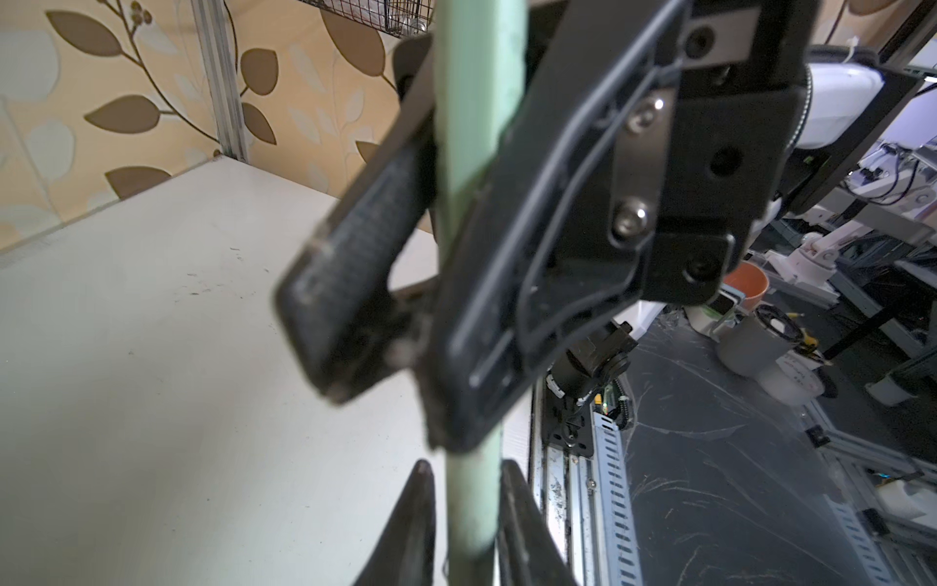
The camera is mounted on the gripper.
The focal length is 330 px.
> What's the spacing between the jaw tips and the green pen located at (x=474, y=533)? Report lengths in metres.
Approximately 0.029 metres.
